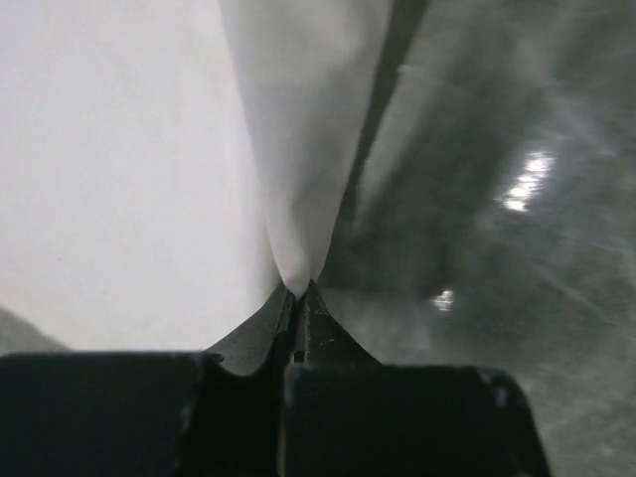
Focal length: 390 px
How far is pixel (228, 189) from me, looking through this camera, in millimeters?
148 mm
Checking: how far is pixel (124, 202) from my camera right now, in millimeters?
170 mm
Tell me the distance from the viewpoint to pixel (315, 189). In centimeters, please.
13.6 cm
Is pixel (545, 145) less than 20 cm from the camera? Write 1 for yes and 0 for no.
1
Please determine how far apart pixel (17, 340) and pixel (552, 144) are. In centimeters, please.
31.8 cm
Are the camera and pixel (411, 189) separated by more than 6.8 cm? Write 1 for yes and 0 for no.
1
